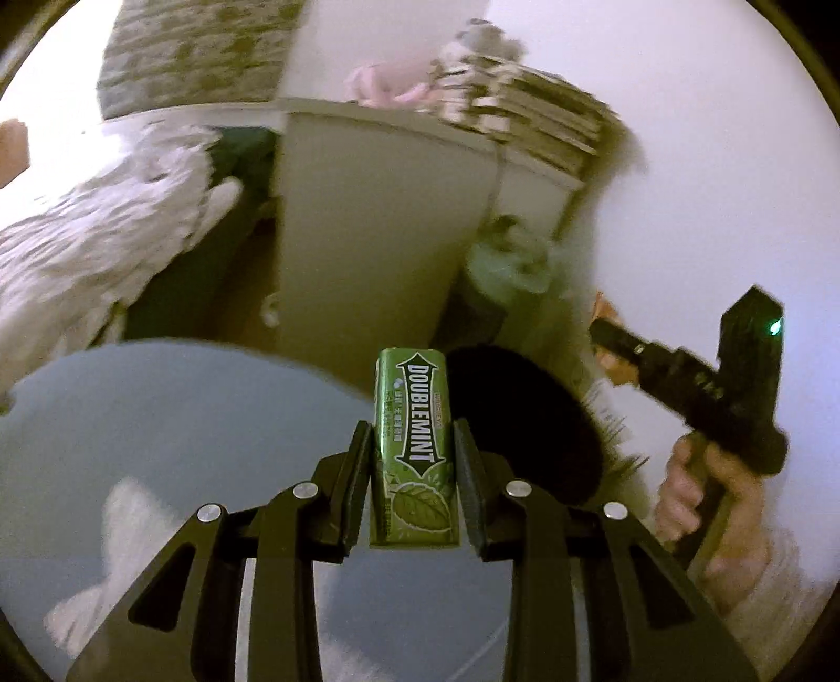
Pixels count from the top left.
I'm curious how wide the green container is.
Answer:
approx. 2.6 cm
